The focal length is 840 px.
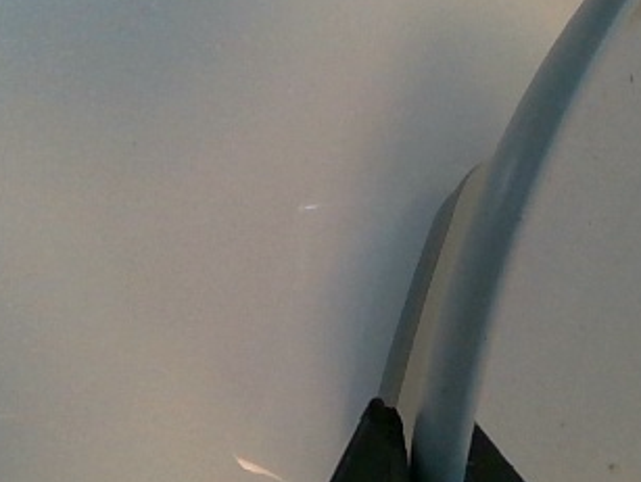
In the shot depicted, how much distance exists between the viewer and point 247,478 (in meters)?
0.448

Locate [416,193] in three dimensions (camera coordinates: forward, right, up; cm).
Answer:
(51.8, 6.0, 3.0)

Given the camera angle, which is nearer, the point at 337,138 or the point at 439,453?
the point at 439,453

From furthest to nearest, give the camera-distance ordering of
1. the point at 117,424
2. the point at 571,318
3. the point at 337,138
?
the point at 337,138
the point at 117,424
the point at 571,318

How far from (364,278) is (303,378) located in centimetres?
7.0

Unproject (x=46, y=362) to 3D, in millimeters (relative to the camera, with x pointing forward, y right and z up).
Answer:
(398, -130, -58)

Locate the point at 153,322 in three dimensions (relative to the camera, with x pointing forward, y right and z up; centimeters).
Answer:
(42.6, -8.5, -4.2)

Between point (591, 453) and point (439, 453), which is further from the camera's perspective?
point (591, 453)

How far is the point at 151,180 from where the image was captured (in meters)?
0.430

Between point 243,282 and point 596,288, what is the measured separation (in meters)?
0.341

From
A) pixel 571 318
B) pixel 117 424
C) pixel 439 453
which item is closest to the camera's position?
pixel 439 453

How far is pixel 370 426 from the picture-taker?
8.9cm

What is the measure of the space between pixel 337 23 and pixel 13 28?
0.185 metres

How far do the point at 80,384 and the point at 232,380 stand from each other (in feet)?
0.265

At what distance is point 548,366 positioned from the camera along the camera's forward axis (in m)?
0.120

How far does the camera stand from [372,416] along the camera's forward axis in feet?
0.296

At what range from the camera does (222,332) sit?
445 millimetres

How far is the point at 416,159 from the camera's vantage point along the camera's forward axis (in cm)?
51.9

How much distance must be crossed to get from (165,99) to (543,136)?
1.220 ft

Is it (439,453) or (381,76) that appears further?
(381,76)

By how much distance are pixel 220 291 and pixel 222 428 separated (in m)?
0.073

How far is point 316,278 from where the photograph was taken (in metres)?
0.477

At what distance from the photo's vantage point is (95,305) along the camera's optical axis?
412 mm
